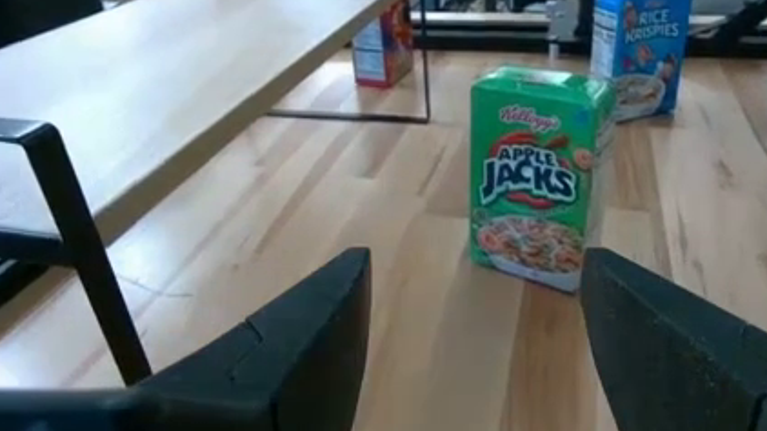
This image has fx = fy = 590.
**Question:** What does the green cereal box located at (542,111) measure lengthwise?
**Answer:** 123 mm

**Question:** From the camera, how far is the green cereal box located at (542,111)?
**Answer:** 307 mm

